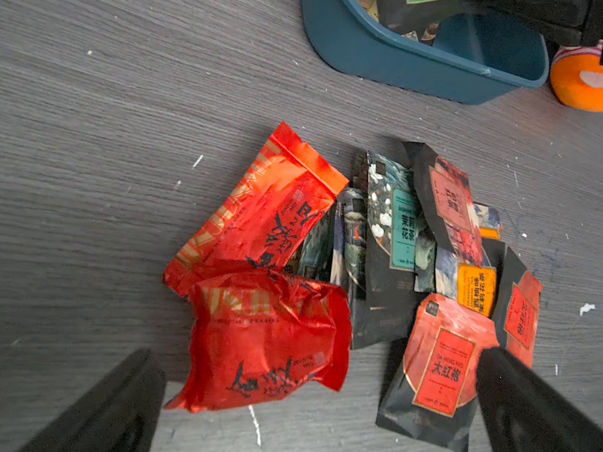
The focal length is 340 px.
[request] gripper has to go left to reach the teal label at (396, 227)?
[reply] No.
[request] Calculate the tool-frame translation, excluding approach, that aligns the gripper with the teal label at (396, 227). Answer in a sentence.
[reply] The in-plane displacement from the gripper axis to the teal label at (396, 227) amounts to 56 millimetres right and 36 millimetres down.
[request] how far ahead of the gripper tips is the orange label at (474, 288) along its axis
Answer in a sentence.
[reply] Along where the gripper points, the separation between its tips and the orange label at (474, 288) is 130 millimetres.
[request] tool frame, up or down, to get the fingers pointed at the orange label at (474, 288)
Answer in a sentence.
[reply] For pointing at the orange label at (474, 288), the required vertical shift in the tool frame is down.
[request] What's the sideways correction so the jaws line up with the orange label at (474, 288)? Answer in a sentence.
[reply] Seen from the wrist camera, the orange label at (474, 288) is offset from the fingertips by 123 millimetres right.
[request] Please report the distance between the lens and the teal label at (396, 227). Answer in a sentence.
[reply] The teal label at (396, 227) appears at a camera distance of 218 millimetres.
